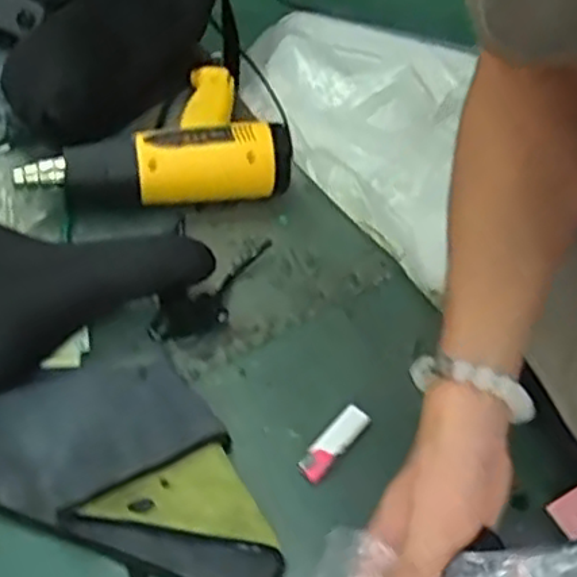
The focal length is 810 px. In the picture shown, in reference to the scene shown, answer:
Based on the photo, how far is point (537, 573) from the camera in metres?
0.39

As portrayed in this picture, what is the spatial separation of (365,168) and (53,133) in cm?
62.4

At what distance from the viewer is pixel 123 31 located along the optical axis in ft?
2.89

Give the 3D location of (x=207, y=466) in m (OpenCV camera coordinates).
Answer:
(-0.066, 0.145, 0.643)

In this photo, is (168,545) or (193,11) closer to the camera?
(168,545)

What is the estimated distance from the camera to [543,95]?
0.46 m

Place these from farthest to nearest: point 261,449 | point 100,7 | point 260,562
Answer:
point 100,7 → point 261,449 → point 260,562

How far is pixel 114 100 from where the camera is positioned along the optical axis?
86.2 centimetres

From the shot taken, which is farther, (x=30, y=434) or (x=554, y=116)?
(x=30, y=434)

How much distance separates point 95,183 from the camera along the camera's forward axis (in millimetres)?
780

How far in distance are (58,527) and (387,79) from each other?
1.06 meters

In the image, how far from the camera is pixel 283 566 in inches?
24.21

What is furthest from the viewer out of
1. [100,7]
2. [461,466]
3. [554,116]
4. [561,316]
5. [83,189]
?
[100,7]

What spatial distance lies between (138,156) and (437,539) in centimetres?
50.6

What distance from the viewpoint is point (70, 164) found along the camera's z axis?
0.77 metres

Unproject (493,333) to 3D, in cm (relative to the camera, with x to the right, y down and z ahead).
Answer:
(11.3, 2.5, 45.3)

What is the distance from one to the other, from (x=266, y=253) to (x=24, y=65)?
0.32 m

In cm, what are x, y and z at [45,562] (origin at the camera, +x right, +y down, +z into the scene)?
(-18.7, 21.1, 59.7)

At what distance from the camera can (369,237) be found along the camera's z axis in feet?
2.77

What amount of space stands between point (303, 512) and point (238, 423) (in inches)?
3.79

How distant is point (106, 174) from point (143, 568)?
379 mm

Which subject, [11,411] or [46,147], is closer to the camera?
[11,411]

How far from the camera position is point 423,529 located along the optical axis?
0.39 m
